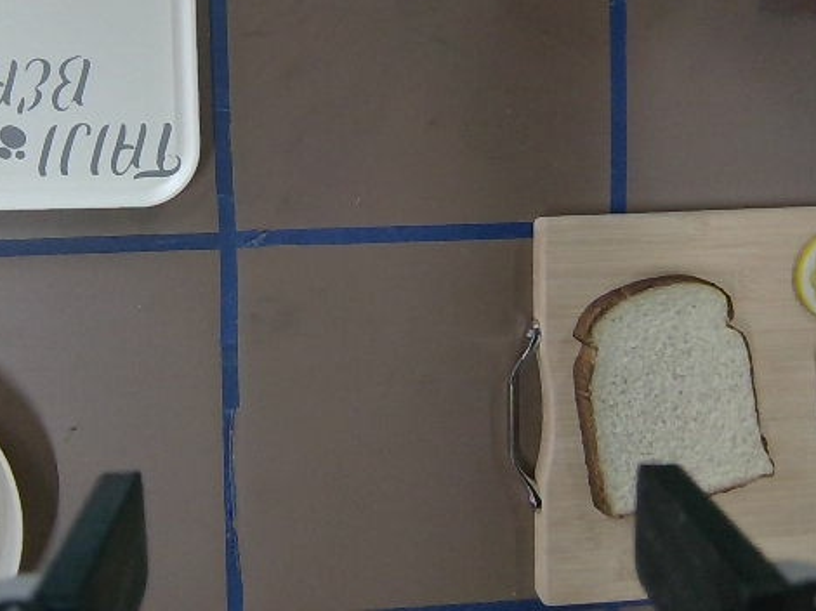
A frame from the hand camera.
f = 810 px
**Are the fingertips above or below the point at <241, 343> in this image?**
The fingertips appear below the point at <241, 343> in the image.

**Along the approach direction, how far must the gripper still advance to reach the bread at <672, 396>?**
Something like 0.319m.

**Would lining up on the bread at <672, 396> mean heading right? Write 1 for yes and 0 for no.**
1

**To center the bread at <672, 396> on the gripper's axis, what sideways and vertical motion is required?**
Go 0.197m to the right and 0.100m down.

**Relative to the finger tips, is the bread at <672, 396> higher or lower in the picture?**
The bread at <672, 396> is higher in the picture.

